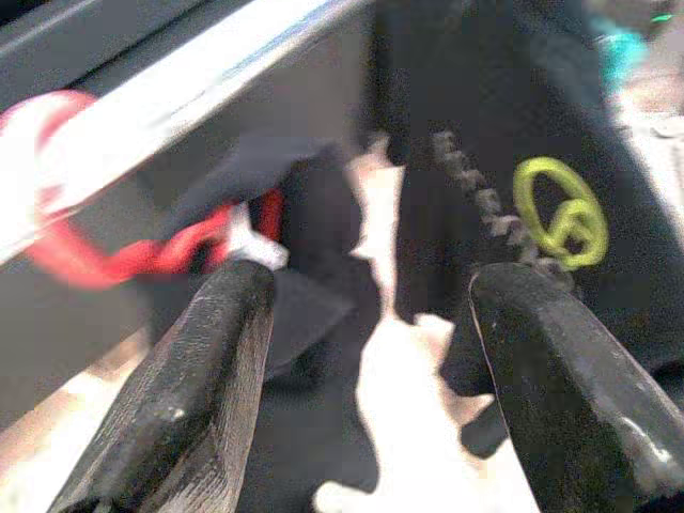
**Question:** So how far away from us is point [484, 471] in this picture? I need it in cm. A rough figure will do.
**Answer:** ~78 centimeters

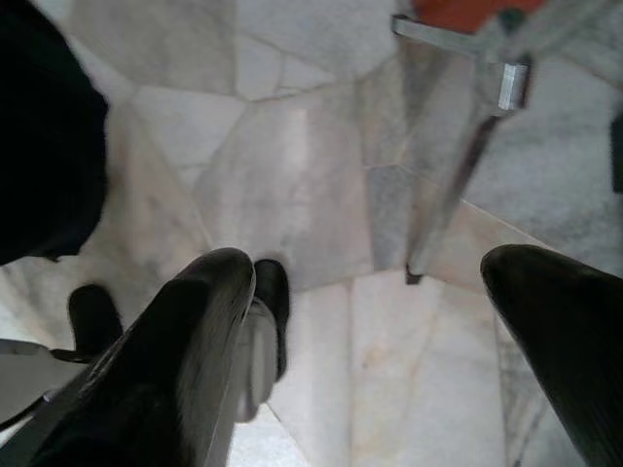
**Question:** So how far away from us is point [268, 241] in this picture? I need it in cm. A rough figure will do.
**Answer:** ~63 centimeters

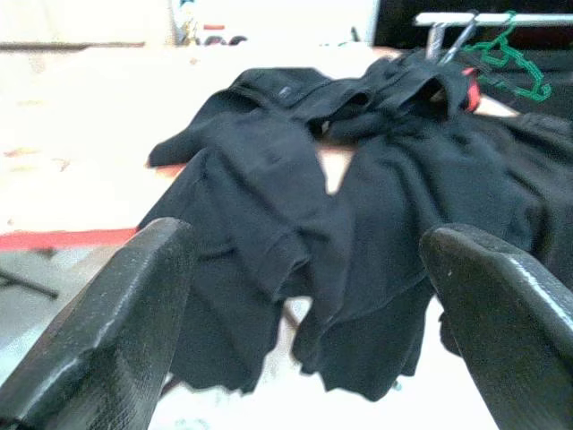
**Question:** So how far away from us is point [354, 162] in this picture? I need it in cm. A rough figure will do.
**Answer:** ~35 centimeters

